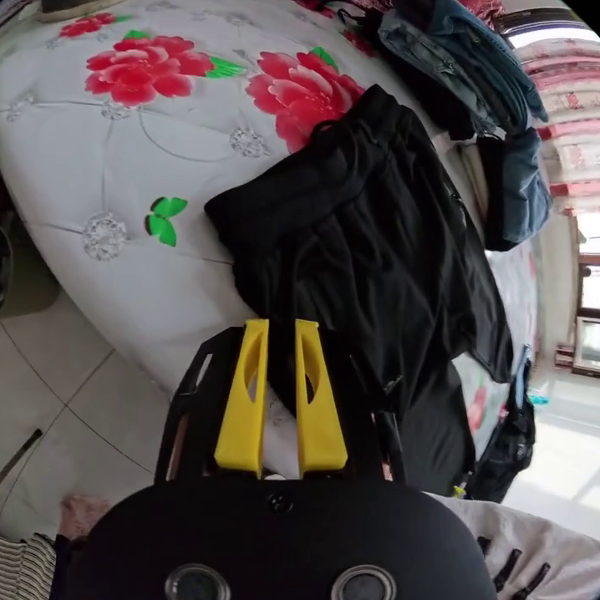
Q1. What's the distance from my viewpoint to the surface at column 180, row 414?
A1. 6.7cm

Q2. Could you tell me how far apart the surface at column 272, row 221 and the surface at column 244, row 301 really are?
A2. 6.0cm

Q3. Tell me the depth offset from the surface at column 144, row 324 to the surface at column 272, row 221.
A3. 3.1cm

